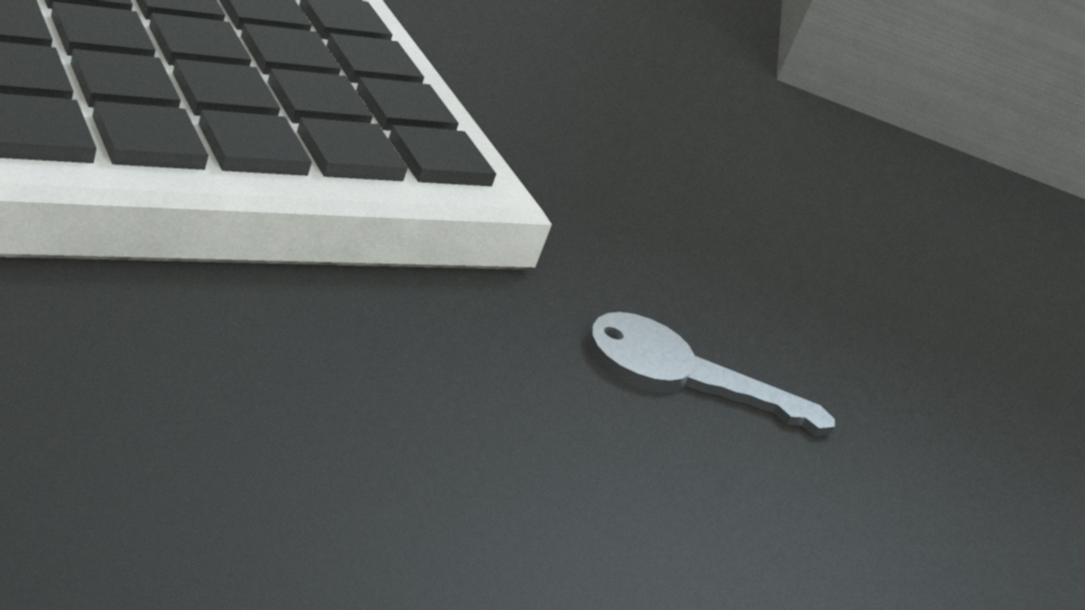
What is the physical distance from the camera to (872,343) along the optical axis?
31.2 centimetres

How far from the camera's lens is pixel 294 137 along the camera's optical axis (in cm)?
26.7

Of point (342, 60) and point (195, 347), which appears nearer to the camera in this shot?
point (195, 347)

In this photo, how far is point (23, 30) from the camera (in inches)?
10.53

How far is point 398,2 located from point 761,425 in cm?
17.0

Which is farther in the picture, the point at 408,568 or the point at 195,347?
the point at 195,347

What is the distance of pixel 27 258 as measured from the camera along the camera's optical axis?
240 mm

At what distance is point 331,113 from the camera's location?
0.281m

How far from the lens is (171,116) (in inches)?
10.19

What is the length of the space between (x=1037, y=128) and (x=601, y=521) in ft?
0.817

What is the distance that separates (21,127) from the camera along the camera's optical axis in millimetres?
240

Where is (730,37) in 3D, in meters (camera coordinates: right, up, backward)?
(0.057, 0.081, -0.448)

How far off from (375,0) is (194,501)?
0.168m

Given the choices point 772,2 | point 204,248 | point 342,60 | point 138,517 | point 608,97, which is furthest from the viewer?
point 772,2

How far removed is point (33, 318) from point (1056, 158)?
30.7 centimetres

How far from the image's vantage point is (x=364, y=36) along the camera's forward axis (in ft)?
1.044

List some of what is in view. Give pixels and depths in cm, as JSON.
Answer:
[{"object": "key", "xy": [676, 367], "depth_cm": 27.2}]

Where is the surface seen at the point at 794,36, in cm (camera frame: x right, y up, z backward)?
(7.3, 7.8, -42.6)
